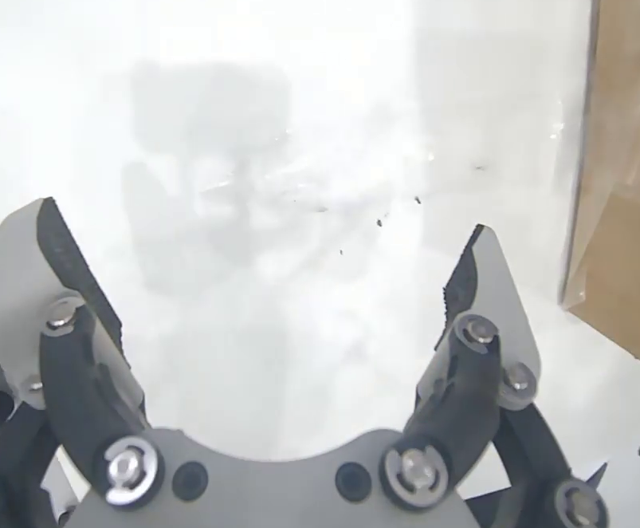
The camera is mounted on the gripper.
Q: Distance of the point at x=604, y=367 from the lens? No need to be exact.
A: I'd say 29 cm.
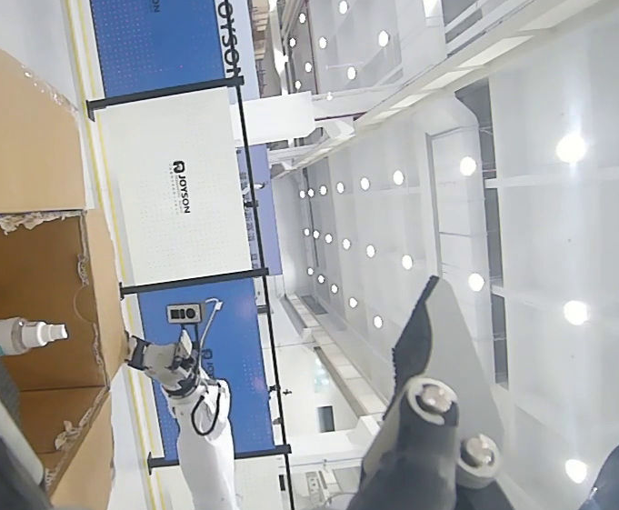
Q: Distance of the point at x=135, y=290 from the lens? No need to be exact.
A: I'd say 314 cm.
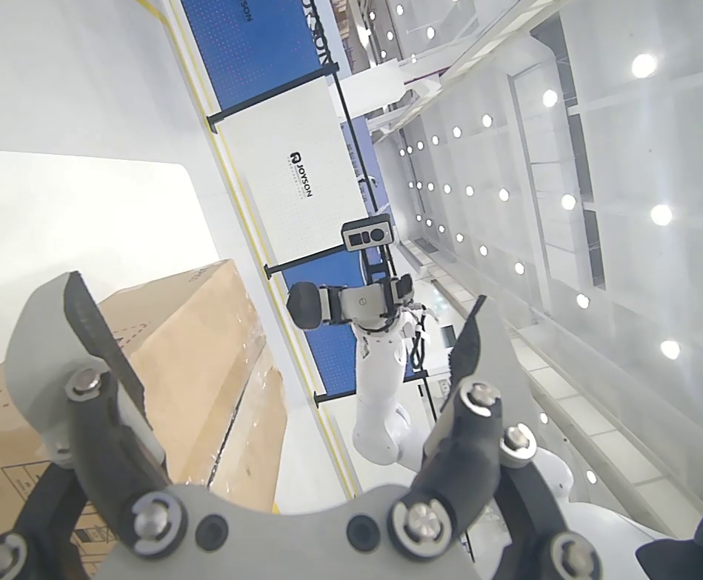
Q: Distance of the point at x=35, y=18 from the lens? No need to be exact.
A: I'd say 114 cm.
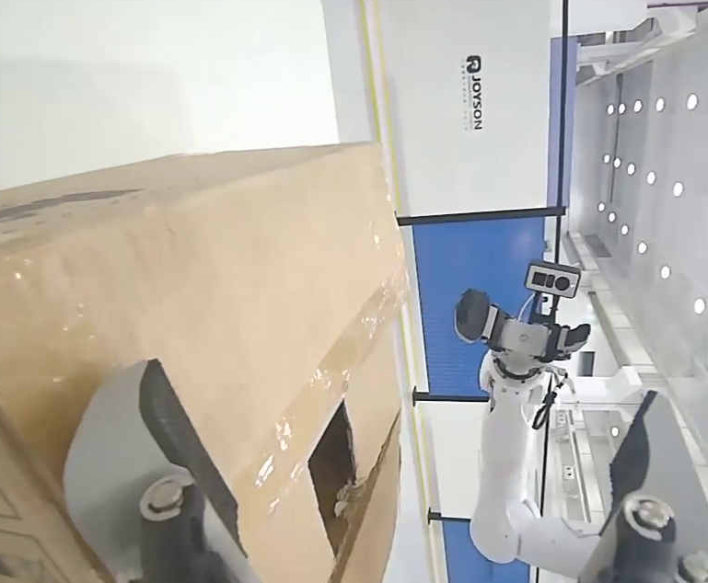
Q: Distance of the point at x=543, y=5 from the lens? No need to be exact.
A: I'd say 249 cm.
